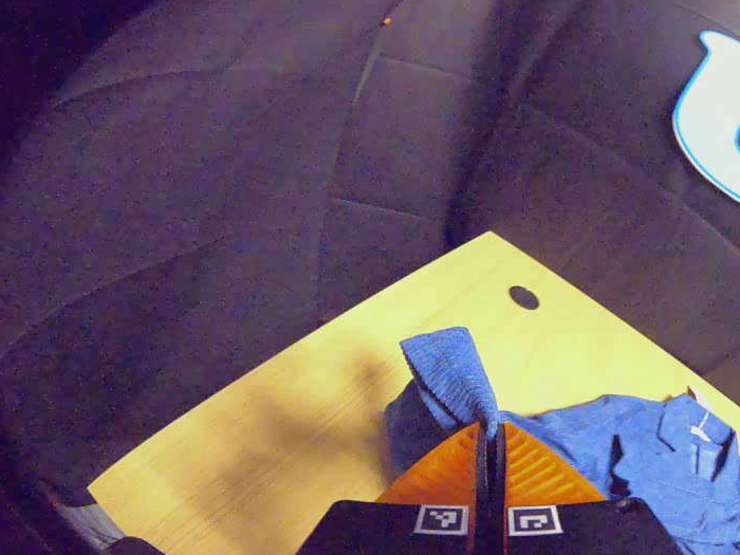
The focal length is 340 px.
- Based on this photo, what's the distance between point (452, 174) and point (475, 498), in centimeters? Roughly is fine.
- around 58 centimeters
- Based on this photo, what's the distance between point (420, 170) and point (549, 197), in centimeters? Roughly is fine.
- around 24 centimeters
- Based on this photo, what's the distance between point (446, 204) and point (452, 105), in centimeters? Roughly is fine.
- around 21 centimeters
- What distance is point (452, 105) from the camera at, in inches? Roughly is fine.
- around 20 inches
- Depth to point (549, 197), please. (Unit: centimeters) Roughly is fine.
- around 47 centimeters
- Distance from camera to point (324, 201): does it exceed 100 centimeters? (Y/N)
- N
